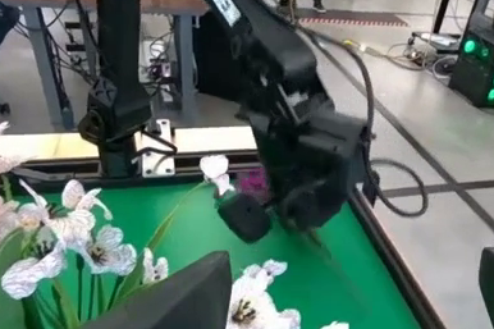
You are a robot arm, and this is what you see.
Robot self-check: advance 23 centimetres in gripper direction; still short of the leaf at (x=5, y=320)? no
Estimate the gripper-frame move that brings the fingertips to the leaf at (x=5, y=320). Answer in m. The gripper should go 0.179 metres to the left, 0.087 metres down and 0.094 metres forward.
